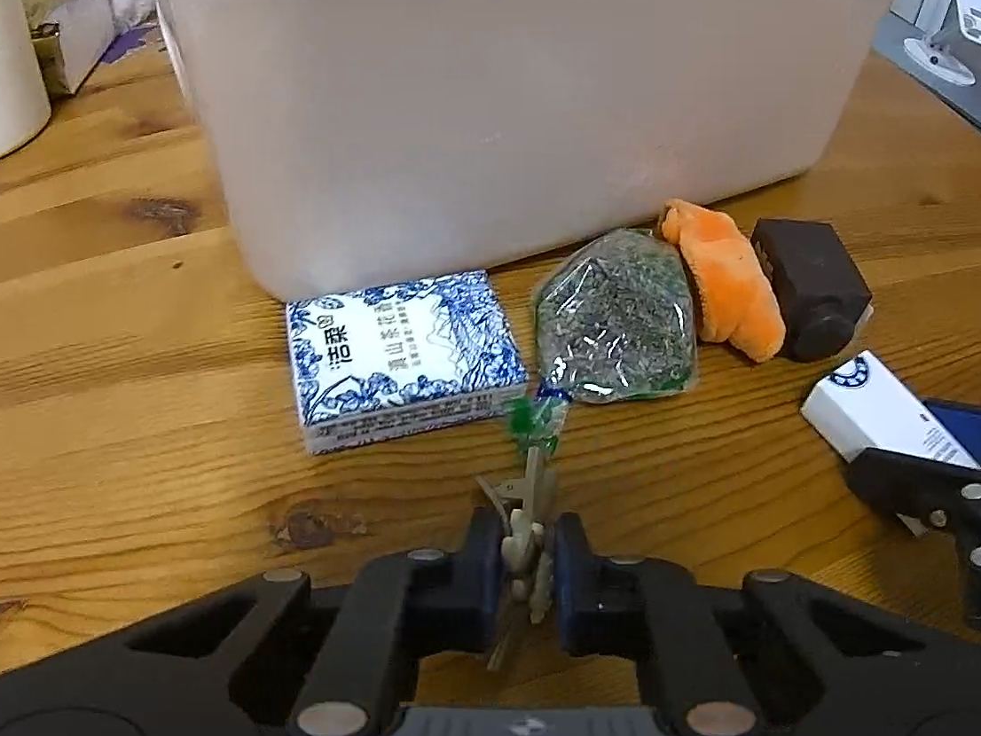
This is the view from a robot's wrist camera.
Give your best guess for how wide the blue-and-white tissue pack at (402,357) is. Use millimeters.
63 mm
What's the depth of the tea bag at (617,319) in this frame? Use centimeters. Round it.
It's roughly 20 cm from the lens.
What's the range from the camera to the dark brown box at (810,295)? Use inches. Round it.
Around 8 in.
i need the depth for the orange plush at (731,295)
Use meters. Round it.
Around 0.20 m.
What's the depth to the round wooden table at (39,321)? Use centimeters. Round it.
The camera is 20 cm from the round wooden table at (39,321).
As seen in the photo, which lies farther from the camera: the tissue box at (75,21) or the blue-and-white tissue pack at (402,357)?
My answer is the tissue box.
